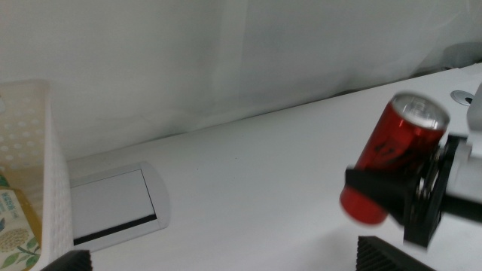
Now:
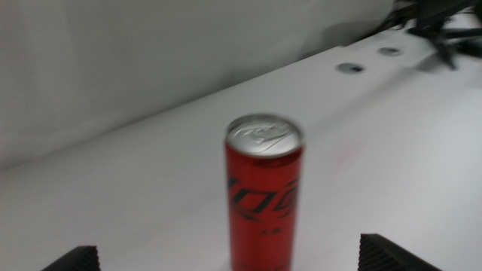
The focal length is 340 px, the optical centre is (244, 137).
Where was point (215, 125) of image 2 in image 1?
[334, 129]
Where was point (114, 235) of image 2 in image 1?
[254, 200]
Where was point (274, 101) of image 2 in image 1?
hidden
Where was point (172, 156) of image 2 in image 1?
[297, 148]
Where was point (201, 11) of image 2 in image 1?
[346, 26]
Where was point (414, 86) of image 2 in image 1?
out of view
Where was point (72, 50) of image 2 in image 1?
[246, 51]
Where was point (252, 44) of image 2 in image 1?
[378, 54]
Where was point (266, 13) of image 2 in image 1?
[400, 29]
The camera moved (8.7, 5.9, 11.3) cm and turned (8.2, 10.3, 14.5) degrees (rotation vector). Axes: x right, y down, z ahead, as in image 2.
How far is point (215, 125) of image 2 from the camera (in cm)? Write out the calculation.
Match in image 1: (334, 129)
Lens distortion: small
Corrected for the turn = (334, 129) rotated by (-8.2, -10.3, -14.5) degrees = (273, 163)
Shift in x = 273 − 215 = 58 px
Pixels from centre = 273 − 244 = 29 px
Depth = (focal length × move right − pixels from centre × move ahead) / shift = (340 × 8.7 − 29 × 11.3) / 58 = (2958 − 327.7) / 58 = 2630.3 / 58 = 45.4 cm
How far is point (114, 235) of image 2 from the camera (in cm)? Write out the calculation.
Match in image 1: (254, 200)
Lens distortion: small
Corrected for the turn = (254, 200) rotated by (-8.2, -10.3, -14.5) degrees = (215, 255)
Shift in x = 215 − 114 = 101 px
Pixels from centre = 215 − 244 = -29 px
Depth = (focal length × move right − pixels from centre × move ahead) / shift = (340 × 8.7 − (-29) × 11.3) / 101 = (2958 − (-327.7)) / 101 = 3285.7 / 101 = 32.5 cm
